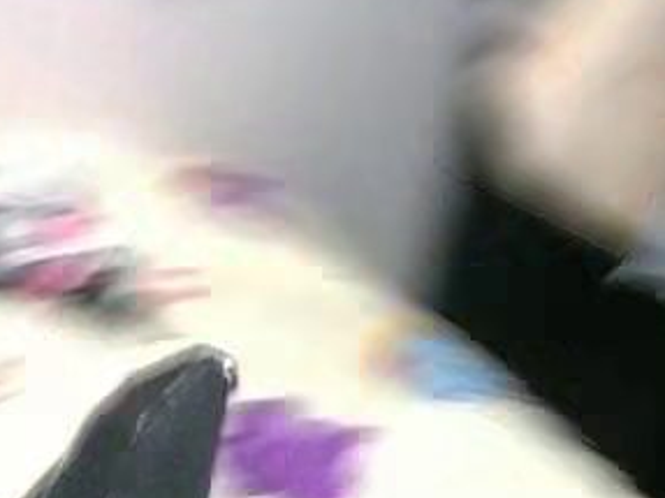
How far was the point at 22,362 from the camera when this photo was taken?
681mm

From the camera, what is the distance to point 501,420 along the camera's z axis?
731 millimetres

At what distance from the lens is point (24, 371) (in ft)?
2.209

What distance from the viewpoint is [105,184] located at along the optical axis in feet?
3.009

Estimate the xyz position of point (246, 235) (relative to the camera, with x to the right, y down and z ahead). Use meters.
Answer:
(-0.079, -0.013, 0.905)

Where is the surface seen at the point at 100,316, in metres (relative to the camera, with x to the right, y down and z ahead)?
(-0.179, 0.052, 0.760)

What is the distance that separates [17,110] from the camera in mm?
907

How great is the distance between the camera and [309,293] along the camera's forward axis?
0.849 metres

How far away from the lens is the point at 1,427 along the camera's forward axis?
61.8 cm

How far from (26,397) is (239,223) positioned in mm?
320

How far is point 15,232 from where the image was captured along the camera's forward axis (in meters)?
0.829

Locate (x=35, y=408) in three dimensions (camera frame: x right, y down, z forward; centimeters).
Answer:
(-19.1, 10.4, 63.9)

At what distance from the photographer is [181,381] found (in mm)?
101
